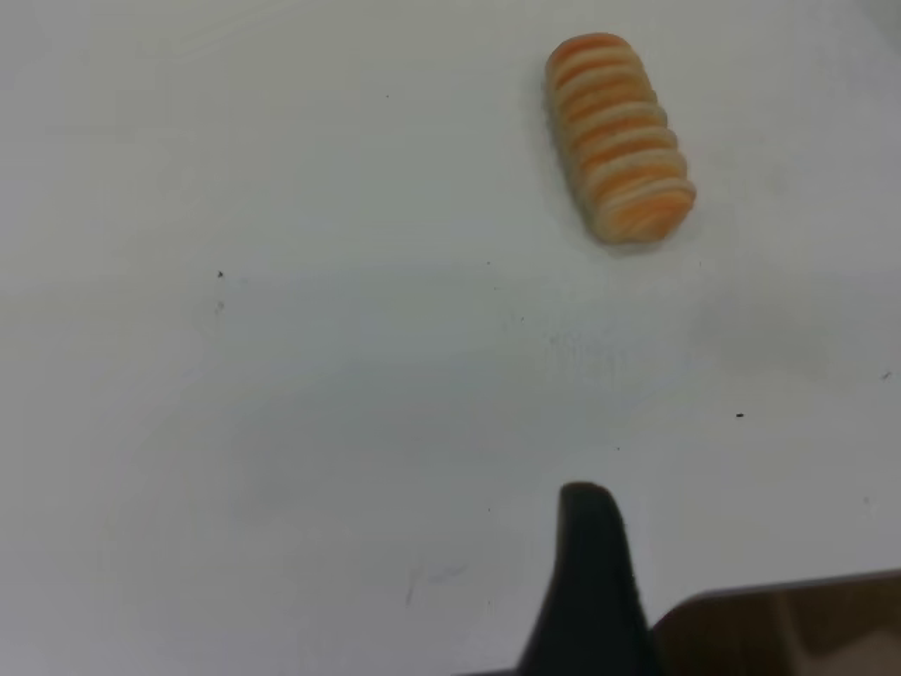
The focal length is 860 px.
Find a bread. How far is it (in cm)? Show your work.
Position in the image: (624, 162)
Edges: (563, 160), (666, 118)
Apparent span = √((666 - 563)² + (160 - 118)²) = 111 px
Real span ≈ 6.3 cm
Distance from the camera = focal length · real span / apparent span = 860 · 6.3 / 111 = 48.8 cm
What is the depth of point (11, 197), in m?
0.508
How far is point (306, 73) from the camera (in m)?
0.560
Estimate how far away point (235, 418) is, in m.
0.450
